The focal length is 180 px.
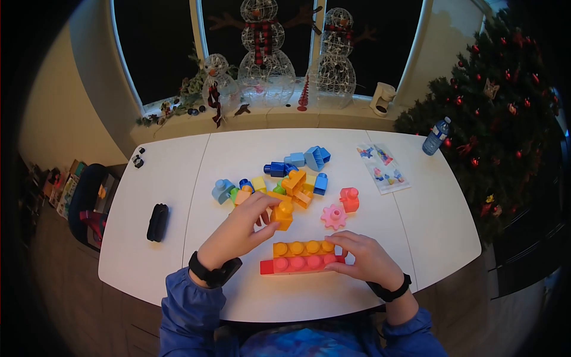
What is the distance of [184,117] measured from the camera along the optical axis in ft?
3.90

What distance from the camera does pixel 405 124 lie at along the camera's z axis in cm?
100.5

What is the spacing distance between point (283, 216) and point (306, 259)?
9.8cm

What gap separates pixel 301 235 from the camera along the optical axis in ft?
1.43

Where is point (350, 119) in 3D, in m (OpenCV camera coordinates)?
(0.440, -0.492, 1.336)

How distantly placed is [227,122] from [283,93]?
0.46m

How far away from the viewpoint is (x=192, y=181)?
1.599 feet

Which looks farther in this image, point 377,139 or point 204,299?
point 377,139

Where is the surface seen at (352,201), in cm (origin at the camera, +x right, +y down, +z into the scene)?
(14.7, 4.8, 44.3)

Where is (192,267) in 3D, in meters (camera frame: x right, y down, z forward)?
(-0.164, 0.137, 0.239)

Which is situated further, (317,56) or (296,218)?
(317,56)

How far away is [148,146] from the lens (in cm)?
55.9

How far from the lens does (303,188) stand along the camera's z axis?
1.579ft

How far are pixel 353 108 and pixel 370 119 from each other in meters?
0.16

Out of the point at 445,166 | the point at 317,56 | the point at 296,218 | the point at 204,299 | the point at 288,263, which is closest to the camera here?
the point at 204,299

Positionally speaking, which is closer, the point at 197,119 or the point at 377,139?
the point at 377,139

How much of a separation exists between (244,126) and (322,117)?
584mm

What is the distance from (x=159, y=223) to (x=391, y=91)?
65.15 inches

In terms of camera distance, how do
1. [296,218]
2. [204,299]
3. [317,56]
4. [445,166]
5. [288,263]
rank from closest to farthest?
[204,299] → [288,263] → [296,218] → [445,166] → [317,56]

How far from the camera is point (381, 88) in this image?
1.20 meters

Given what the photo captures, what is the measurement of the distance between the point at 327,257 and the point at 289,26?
1.30 m

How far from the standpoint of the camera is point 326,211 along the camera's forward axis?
45.8 cm

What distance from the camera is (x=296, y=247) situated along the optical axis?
343 millimetres
